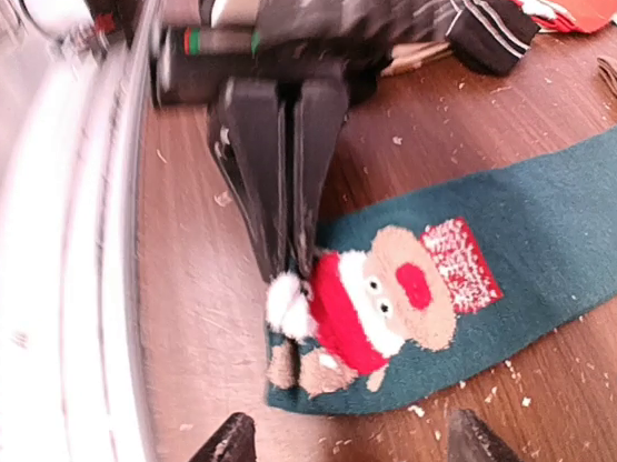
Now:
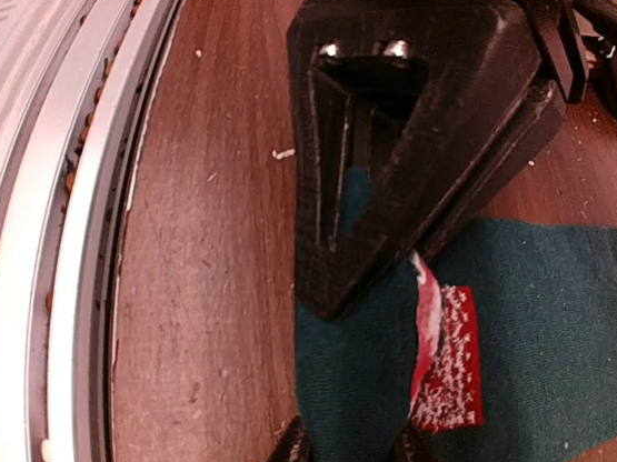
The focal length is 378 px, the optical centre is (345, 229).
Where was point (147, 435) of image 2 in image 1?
[172, 381]
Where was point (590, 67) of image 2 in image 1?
[445, 46]
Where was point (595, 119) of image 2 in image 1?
[461, 84]
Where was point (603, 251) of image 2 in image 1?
[474, 179]
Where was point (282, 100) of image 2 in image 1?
[219, 166]
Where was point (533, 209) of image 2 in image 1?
[403, 171]
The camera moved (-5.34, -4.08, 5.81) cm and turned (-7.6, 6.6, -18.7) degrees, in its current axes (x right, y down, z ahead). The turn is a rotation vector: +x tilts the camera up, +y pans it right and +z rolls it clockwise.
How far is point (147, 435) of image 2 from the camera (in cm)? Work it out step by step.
Same point in image 1: (172, 381)
Lens distortion: too large to triangulate
Depth ≈ 8.6 cm
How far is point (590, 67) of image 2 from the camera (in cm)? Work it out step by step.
Same point in image 1: (445, 46)
Lens distortion: too large to triangulate
Depth ≈ 16.8 cm
